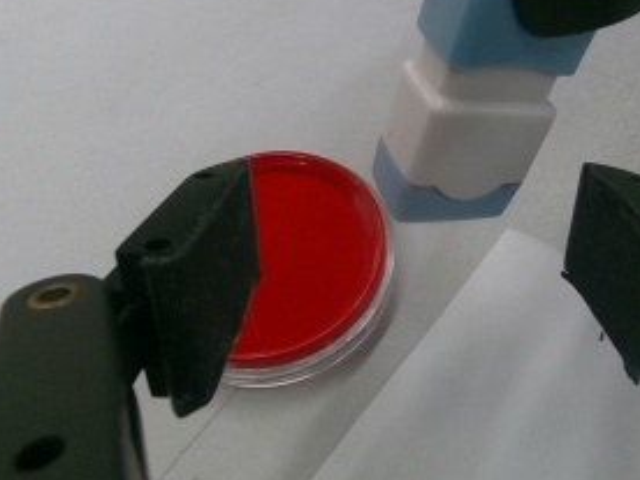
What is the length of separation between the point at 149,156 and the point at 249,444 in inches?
4.76

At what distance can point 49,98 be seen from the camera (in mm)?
237

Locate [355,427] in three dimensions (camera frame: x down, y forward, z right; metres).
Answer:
(0.053, 0.140, 0.010)

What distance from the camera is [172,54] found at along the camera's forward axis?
241 millimetres

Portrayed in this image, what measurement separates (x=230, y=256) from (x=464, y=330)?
8.2 centimetres

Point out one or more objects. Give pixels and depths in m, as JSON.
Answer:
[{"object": "red dish", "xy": [311, 258], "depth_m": 0.157}]

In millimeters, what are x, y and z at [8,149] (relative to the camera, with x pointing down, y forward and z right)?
(-37, 222, -127)

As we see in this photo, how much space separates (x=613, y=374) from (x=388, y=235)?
7.8 centimetres

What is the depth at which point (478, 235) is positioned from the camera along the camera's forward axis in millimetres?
166

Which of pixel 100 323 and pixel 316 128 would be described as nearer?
pixel 100 323

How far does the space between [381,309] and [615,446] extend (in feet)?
0.25

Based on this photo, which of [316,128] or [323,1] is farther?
[323,1]

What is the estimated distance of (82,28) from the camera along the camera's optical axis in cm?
26.2

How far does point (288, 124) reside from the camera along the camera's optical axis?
207mm

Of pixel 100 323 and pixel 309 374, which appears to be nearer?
pixel 100 323

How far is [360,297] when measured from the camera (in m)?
0.15

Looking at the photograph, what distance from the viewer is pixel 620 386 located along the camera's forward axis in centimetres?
13.3

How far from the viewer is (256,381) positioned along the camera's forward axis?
0.492 ft
